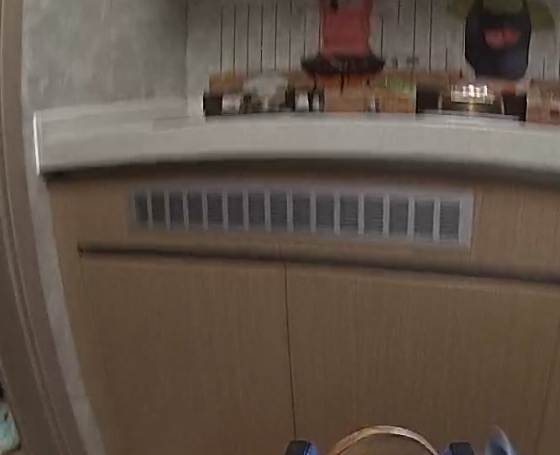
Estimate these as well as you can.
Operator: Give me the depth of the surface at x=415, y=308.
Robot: 77.4 centimetres
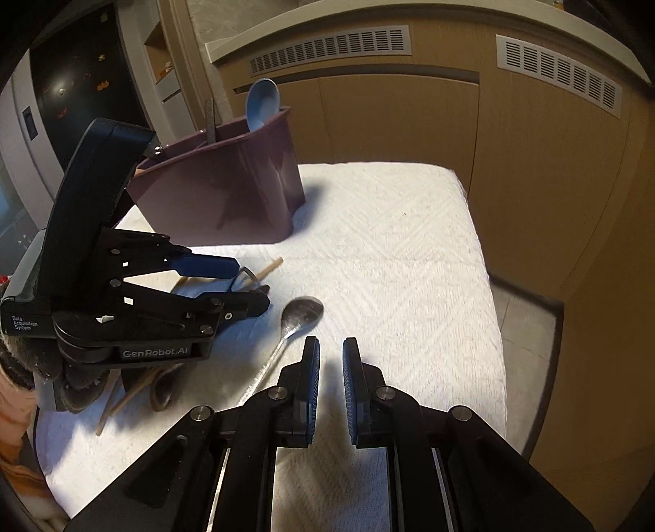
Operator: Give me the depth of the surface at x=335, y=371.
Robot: 14.3 centimetres
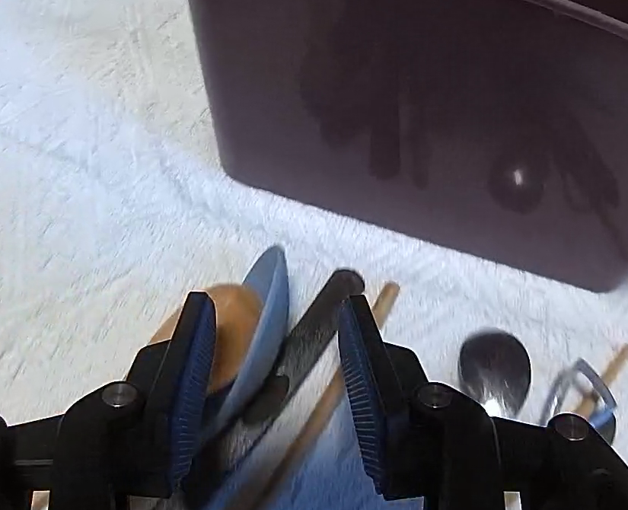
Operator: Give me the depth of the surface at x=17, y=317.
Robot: 14.6 centimetres
